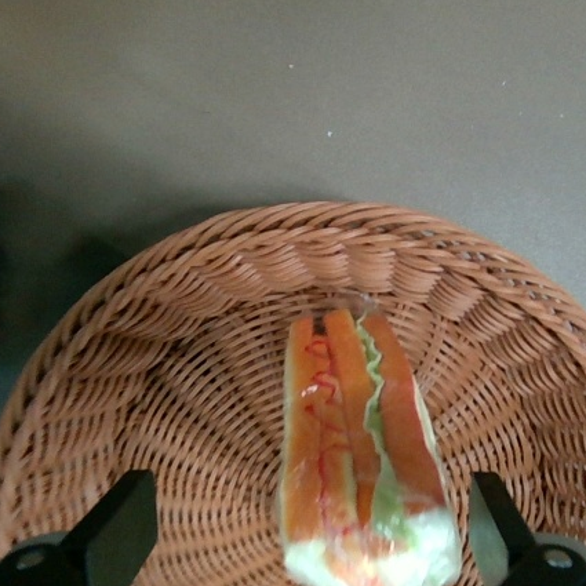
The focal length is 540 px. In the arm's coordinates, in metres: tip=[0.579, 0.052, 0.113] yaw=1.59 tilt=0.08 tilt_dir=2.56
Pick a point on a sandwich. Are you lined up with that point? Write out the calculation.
Sandwich: pixel (356, 469)
Going straight down, the gripper lands at: (316, 481)
Error right in the picture ≈ 0.011 m
Error up in the picture ≈ 0.006 m
Picture right, in the arm's axes = (cos(yaw), sin(yaw)) = (cos(1.59), sin(1.59)) = (-0.019, 1.000)
Picture up, in the arm's axes = (-sin(yaw), cos(yaw)) = (-1.000, -0.019)
Move = error right · picture right + error up · picture up = 0.011 · (-0.019, 1.000) + 0.006 · (-1.000, -0.019) = (-0.006, 0.011) m
Goal = tip + move = (0.579, 0.052) + (-0.006, 0.011) = (0.573, 0.063) m
Distance to move = √((-0.006)² + 0.011²) = 0.013 m
Lined up (within 0.02 m)? 0.013 < 0.02, so yes
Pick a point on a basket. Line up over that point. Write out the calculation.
Basket: pixel (532, 372)
Going straight down, the gripper lands at: (316, 481)
Error right in the picture ≈ 0.098 m
Error up in the picture ≈ 0.013 m
Picture right, in the arm's axes = (cos(yaw), sin(yaw)) = (cos(1.59), sin(1.59)) = (-0.019, 1.000)
Picture up, in the arm's axes = (-sin(yaw), cos(yaw)) = (-1.000, -0.019)
Move = error right · picture right + error up · picture up = 0.098 · (-0.019, 1.000) + 0.013 · (-1.000, -0.019) = (-0.015, 0.098) m
Goal = tip + move = (0.579, 0.052) + (-0.015, 0.098) = (0.564, 0.150) m
Distance to move = √((-0.015)² + 0.098²) = 0.099 m
Lined up already (within 0.02 m)? 0.099 ≥ 0.02, so no
